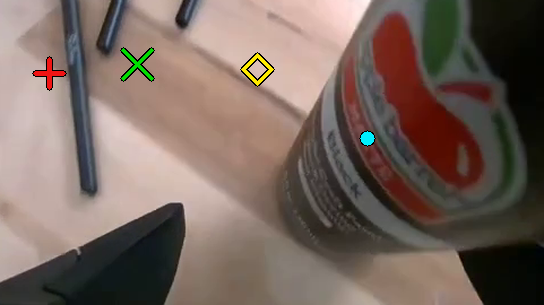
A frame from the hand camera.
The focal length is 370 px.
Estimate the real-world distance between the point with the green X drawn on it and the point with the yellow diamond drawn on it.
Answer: Somewhere around 49mm.
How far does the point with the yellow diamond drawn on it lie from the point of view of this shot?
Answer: The point with the yellow diamond drawn on it sits about 158mm away.
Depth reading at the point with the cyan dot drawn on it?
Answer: It's 67mm away.
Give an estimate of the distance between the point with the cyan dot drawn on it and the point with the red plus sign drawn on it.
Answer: I get 134mm.
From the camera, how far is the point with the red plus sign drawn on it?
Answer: Approximately 146mm.
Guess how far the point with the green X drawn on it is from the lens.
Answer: 152mm from the camera.
